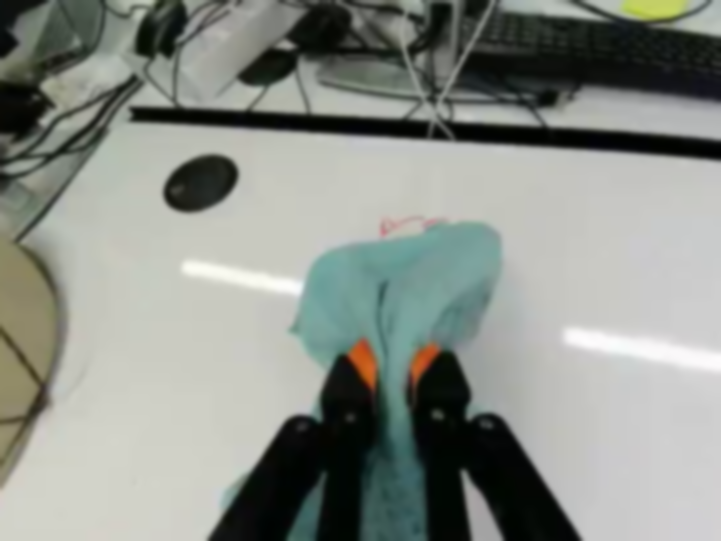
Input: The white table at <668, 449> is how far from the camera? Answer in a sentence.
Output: It's 0.188 meters away.
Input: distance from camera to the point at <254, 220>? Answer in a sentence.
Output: It's roughly 0.358 meters from the lens.
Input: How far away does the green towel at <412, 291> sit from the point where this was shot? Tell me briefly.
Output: Somewhere near 0.142 meters.
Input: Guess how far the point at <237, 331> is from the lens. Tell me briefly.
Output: 0.296 meters.
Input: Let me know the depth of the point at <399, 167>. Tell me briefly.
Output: Roughly 0.361 meters from the viewpoint.
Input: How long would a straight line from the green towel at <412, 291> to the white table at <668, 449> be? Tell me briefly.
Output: ~0.231 meters
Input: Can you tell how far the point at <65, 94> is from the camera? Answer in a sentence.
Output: The camera is 0.641 meters from the point at <65, 94>.
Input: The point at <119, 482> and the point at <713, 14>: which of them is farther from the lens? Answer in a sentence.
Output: The point at <713, 14> sits farther back.
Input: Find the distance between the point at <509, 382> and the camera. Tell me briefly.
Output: About 0.230 meters from the camera.
